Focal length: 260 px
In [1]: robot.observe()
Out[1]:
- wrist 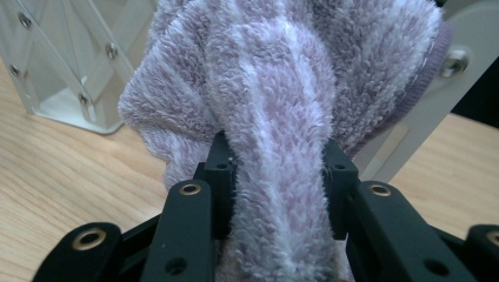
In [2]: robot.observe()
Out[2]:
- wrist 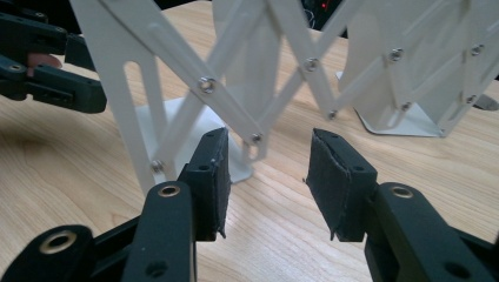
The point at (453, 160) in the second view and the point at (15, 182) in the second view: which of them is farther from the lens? the point at (453, 160) in the second view
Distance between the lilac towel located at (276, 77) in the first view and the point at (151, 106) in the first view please approximately 6.0 cm
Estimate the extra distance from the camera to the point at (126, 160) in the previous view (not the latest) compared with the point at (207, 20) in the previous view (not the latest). approximately 12.8 cm
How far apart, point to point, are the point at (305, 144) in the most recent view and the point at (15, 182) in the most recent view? approximately 24.5 cm
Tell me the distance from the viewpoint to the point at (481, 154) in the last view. approximately 25.5 cm
